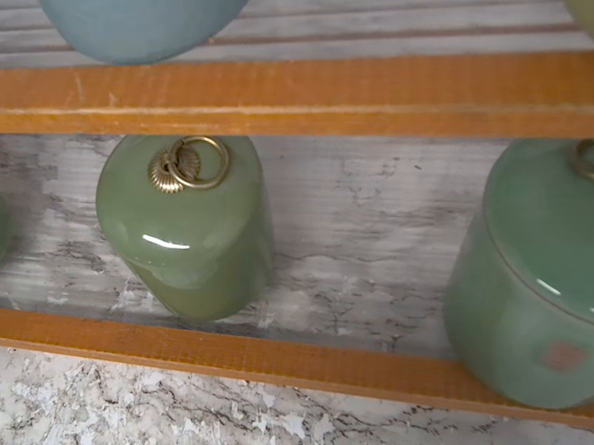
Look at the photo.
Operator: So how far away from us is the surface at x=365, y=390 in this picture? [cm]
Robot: 22.9 cm
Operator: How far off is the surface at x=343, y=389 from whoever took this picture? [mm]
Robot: 232 mm
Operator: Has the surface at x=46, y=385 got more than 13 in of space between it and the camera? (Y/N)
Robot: N
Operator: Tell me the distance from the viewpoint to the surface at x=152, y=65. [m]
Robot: 0.145 m
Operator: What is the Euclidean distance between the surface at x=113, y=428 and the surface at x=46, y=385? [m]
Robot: 0.051 m
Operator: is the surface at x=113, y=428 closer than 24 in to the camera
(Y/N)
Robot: Y
